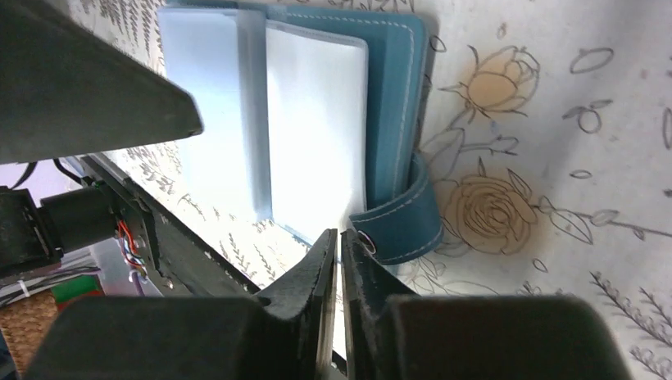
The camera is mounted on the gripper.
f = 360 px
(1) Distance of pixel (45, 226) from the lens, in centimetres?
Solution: Around 34.9 cm
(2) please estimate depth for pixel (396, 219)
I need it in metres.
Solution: Around 0.117 m
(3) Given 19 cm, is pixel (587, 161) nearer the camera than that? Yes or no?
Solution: Yes
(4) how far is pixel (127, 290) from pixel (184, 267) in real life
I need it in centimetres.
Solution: Around 29.9 cm
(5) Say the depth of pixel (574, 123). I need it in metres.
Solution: Around 0.087 m
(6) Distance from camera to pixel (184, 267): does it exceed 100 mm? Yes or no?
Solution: Yes
